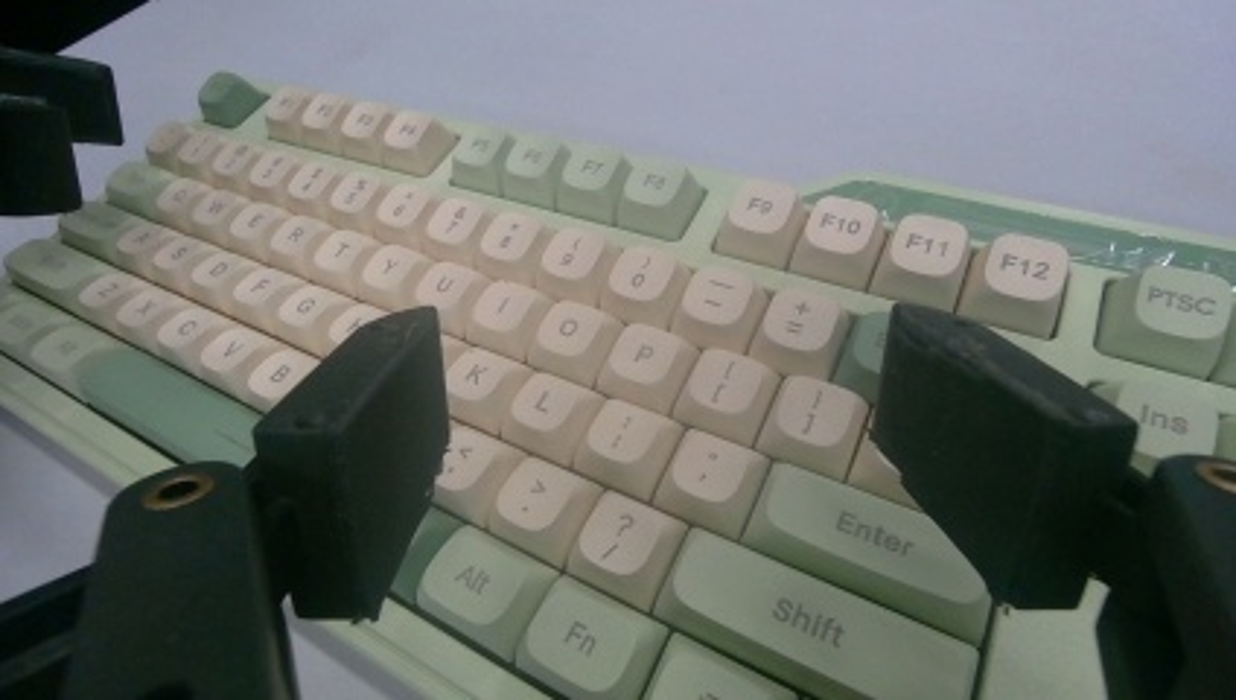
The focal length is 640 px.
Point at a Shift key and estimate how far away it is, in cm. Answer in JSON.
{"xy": [835, 646], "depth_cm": 10.0}
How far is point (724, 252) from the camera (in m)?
0.156
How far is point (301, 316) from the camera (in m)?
0.162
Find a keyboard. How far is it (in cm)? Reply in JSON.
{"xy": [680, 546], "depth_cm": 11.5}
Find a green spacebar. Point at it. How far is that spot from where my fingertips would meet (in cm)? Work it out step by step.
Where the fingertips would meet: at (667, 386), depth ≈ 11.2 cm
Green spacebar: at (182, 415), depth ≈ 15.2 cm
Ahead = object depth − fingertip depth = 15.2 − 11.2 = 4.0 cm
Right of the fingertips ≈ -11.4 cm
Down from the fingertips ≈ 0.9 cm
Straight-line distance = √(ahead² + right² + down²) = √(4.0² + (-11.4)² + 0.9²) = 12.1 cm
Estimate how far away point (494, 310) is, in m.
0.153
